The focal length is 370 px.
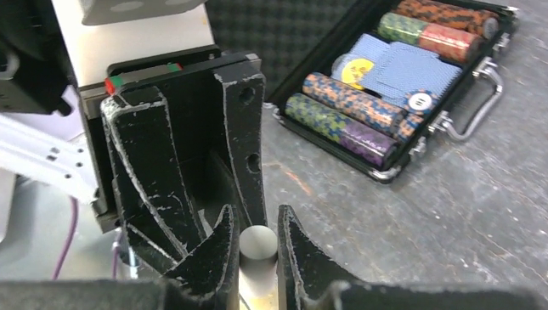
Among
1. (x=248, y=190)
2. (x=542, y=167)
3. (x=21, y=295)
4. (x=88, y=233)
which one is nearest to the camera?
(x=21, y=295)

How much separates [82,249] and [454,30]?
2.164 ft

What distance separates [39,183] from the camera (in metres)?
0.74

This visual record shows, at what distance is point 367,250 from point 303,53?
1.050 feet

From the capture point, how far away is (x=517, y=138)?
444 mm

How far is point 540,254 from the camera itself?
374 millimetres

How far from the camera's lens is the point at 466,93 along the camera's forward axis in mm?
493

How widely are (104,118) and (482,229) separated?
0.41 metres

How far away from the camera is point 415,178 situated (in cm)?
46.4

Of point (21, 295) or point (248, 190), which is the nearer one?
point (21, 295)

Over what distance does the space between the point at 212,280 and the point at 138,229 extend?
11.5cm

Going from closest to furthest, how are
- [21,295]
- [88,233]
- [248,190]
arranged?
[21,295], [248,190], [88,233]

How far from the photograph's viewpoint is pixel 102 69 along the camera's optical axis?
0.14 meters

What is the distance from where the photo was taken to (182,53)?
153mm

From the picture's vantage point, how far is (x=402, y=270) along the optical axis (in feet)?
1.35

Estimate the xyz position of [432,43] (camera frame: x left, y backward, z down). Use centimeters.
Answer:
(-21.8, -51.5, -15.3)

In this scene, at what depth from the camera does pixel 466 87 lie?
0.48 m

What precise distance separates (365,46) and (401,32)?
0.175 ft

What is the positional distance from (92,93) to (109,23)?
0.087 ft

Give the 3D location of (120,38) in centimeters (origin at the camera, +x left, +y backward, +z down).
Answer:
(5.7, -13.7, -4.3)

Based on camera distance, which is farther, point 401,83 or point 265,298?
point 401,83

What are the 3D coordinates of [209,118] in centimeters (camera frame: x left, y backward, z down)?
(2.9, -16.7, -1.6)

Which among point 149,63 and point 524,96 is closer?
point 149,63
